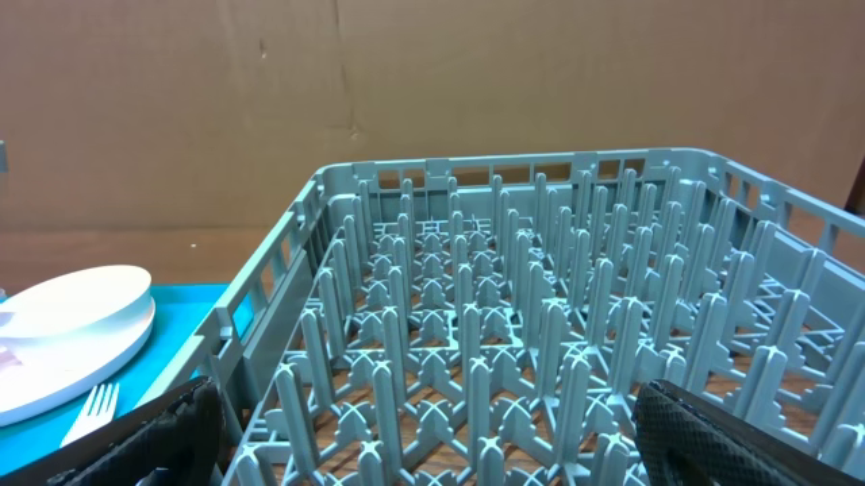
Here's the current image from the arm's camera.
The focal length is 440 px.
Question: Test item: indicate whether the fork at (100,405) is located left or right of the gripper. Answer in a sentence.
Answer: That's left.

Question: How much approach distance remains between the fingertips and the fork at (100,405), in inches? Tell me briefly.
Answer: Around 6.8 inches forward.

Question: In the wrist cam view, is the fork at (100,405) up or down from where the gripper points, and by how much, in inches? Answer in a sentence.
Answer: Jog 7.0 inches down.

